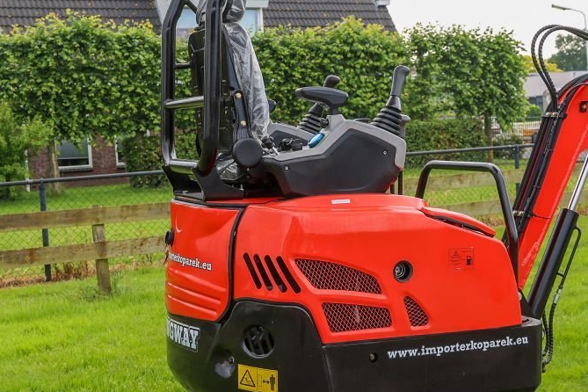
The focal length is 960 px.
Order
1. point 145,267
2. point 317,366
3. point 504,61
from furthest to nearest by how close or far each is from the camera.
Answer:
1. point 504,61
2. point 145,267
3. point 317,366

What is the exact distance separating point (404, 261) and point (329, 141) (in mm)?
567

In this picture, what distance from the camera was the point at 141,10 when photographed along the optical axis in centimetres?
2435

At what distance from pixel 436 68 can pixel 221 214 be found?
1835cm

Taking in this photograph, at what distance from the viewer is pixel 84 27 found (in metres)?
19.1

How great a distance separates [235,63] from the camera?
382cm

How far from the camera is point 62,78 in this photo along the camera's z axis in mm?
18983

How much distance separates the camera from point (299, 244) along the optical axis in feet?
11.8

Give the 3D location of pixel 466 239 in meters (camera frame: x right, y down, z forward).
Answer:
(0.71, 0.18, 3.88)

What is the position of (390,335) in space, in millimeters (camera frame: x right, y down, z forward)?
(380, 546, 3747)

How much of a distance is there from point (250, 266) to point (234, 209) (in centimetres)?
27

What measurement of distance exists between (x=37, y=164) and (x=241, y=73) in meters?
18.7

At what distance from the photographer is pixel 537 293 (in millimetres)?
4524

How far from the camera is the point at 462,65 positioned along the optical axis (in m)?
21.7

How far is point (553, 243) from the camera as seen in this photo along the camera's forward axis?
462cm

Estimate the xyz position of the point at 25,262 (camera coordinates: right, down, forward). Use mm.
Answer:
(-2302, 569, 8569)

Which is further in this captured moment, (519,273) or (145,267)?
(145,267)

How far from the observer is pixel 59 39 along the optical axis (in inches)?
743

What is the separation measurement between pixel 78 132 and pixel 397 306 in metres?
16.4

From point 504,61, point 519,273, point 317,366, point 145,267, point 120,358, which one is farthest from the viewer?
point 504,61

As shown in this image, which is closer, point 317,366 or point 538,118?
point 317,366

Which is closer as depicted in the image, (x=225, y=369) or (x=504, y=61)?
(x=225, y=369)

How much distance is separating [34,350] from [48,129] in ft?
38.2
